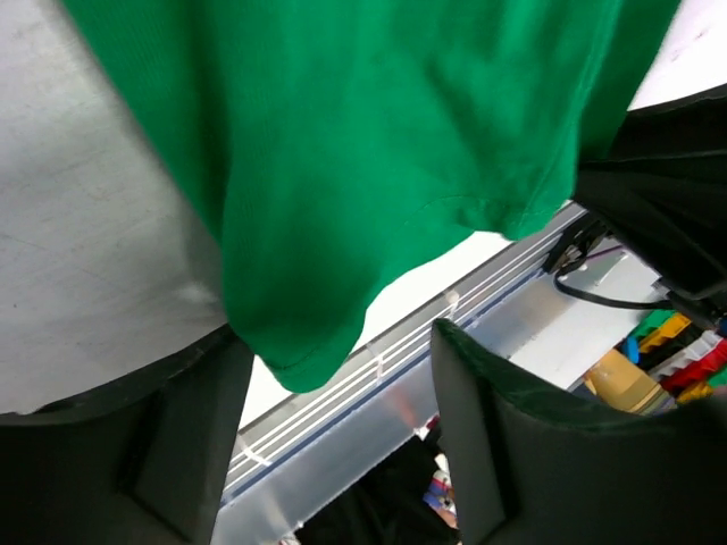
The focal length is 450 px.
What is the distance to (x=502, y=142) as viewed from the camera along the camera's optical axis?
123mm

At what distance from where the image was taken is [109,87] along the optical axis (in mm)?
71

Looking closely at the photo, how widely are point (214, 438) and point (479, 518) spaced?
0.066 m

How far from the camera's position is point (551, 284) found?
0.509 metres

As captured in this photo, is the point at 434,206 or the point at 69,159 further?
the point at 434,206

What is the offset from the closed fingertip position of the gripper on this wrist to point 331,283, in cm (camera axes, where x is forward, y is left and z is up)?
(-2.5, 0.1, 1.5)

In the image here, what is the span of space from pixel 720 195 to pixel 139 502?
0.644 ft

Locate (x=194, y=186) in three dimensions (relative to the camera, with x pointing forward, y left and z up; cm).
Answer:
(8.6, 3.1, 1.7)

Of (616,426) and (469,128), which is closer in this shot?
(616,426)

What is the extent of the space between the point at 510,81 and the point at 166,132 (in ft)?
0.265

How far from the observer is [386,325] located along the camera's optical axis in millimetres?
247

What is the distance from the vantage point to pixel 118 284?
0.103m

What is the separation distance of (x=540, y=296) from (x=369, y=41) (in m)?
0.489

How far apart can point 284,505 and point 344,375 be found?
29.7 cm

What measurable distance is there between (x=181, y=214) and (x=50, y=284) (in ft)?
0.098

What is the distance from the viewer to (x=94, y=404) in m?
0.076

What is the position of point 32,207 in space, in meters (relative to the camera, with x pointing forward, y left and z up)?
(0.077, 0.056, 0.012)

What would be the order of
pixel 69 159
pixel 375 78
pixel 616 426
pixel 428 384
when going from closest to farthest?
pixel 616 426
pixel 69 159
pixel 375 78
pixel 428 384

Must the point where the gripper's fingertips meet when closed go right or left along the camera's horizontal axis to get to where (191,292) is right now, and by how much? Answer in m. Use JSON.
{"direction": "left", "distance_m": 0.039}

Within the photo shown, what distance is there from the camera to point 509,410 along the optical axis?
73 millimetres

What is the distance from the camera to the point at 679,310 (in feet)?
1.247

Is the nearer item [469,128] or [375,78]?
[375,78]

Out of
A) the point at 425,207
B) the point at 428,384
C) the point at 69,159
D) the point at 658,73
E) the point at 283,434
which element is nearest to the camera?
the point at 69,159

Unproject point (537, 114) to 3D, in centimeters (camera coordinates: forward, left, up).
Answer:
(11.3, -4.7, 4.2)

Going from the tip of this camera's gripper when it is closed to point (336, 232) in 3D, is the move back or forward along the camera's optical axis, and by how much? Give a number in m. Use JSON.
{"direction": "back", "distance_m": 0.035}

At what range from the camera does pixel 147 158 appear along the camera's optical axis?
3.32 inches

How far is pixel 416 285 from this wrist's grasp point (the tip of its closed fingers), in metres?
0.090
